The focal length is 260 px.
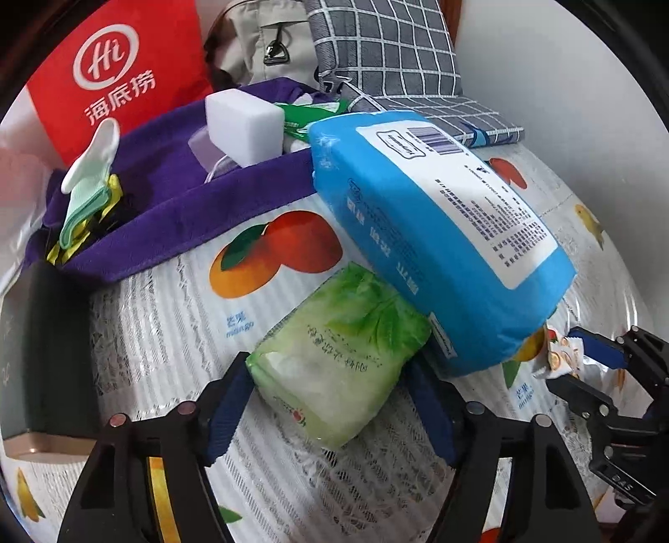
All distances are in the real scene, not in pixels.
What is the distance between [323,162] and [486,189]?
0.300ft

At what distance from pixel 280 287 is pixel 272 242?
33 mm

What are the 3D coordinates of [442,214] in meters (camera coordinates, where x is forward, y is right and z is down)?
(0.095, 0.046, -0.031)

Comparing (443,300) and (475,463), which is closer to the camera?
(475,463)

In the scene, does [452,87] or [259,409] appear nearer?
[259,409]

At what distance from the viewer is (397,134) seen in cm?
12.3

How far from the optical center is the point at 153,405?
0.108 m

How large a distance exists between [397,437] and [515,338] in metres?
0.071

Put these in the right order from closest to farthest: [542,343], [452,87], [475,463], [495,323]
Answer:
[475,463] < [495,323] < [542,343] < [452,87]

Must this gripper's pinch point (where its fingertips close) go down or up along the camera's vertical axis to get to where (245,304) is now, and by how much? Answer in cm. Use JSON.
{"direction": "up", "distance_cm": 2.7}

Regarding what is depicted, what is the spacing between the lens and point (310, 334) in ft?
0.349

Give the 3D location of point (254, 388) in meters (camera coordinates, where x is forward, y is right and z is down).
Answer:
(0.116, -0.037, 0.048)

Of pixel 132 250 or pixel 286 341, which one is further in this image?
pixel 132 250

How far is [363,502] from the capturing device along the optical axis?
0.295 ft

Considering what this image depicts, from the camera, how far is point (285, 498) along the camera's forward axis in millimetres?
91

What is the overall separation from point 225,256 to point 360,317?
9.6 centimetres

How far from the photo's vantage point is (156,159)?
0.208 meters

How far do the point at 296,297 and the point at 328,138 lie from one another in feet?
0.295

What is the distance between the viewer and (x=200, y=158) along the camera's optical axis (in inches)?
7.75

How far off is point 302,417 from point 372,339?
0.144 ft

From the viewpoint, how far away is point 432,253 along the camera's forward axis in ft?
0.299

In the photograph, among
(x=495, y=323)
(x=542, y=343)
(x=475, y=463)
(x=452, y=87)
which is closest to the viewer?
(x=475, y=463)

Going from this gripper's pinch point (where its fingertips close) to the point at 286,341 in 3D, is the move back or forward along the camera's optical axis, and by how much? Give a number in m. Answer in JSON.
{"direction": "back", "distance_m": 0.026}

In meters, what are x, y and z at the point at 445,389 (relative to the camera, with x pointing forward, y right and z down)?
(0.084, 0.043, 0.037)

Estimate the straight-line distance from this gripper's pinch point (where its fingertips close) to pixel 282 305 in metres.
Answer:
0.038

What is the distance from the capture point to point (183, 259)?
0.495 feet

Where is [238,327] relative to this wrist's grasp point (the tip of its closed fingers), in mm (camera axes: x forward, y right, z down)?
(2, -49, -15)
